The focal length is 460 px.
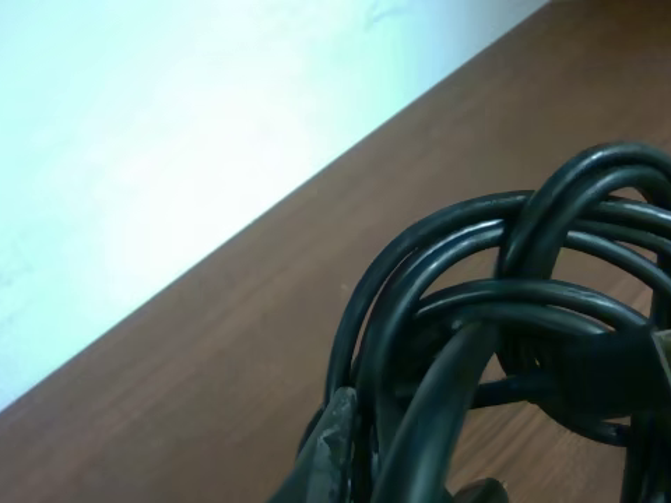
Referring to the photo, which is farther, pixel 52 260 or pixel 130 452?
pixel 52 260

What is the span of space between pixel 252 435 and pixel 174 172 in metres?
0.300

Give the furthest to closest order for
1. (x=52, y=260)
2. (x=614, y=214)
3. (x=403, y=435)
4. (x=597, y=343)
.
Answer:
(x=52, y=260), (x=614, y=214), (x=597, y=343), (x=403, y=435)

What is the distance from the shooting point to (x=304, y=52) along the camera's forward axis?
548 millimetres

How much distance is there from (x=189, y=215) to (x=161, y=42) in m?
0.190

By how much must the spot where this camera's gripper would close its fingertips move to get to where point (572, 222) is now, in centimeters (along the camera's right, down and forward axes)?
(5.0, -4.1, 1.1)

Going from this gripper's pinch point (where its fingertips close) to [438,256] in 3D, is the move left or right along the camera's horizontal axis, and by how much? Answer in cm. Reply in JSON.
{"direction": "right", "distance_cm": 1.9}

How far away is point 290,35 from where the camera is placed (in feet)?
1.740

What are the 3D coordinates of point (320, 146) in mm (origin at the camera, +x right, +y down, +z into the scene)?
(-18, -142, 618)

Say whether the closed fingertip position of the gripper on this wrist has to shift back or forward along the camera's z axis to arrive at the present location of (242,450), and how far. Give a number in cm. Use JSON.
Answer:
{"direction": "forward", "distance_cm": 29.4}

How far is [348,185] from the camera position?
0.588m

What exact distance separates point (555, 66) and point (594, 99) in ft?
0.352

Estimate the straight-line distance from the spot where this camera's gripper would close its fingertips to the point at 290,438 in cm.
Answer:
31.3

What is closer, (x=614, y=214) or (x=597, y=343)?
(x=597, y=343)

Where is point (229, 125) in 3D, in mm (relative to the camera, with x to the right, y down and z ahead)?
(-121, -147, 538)

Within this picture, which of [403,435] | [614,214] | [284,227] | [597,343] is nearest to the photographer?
[403,435]

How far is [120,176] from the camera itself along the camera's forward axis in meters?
0.499

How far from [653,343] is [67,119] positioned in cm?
50.6

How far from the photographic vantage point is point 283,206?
61.0cm

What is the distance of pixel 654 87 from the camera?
1.638 feet

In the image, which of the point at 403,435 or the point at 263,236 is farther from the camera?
the point at 263,236

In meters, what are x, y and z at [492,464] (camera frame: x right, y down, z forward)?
(0.109, 0.148, 0.304)

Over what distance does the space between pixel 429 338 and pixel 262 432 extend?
0.327 m

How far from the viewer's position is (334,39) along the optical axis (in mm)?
563

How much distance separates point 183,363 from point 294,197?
251mm

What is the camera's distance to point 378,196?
0.551m

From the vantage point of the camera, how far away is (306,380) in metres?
0.411
